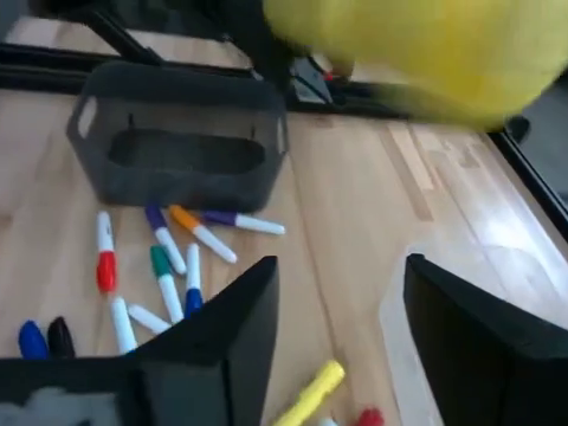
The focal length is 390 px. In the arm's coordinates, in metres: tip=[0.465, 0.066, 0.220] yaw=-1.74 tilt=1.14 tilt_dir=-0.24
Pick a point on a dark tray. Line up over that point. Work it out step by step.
Dark tray: at (178, 149)
Going straight down, the gripper lands: below the image
Gap right in the image: about -0.137 m
Gap up in the image: about 0.301 m
Image right, in the arm's axes = (cos(yaw), sin(yaw)) = (cos(-1.74), sin(-1.74)) = (-0.168, -0.986)
Image up, in the arm's axes = (-sin(yaw), cos(yaw)) = (0.986, -0.168)
Move = gap right * image right + gap up * image up = -0.137 * (-0.168, -0.986) + 0.301 * (0.986, -0.168) = (0.320, 0.085) m
Target = tip + move = (0.465, 0.066) + (0.320, 0.085) = (0.785, 0.151) m
Length of the move = sqrt(0.320^2 + 0.085^2) = 0.331 m
Lined up before moving (within 0.02 m)? 0.331 >= 0.02, so no
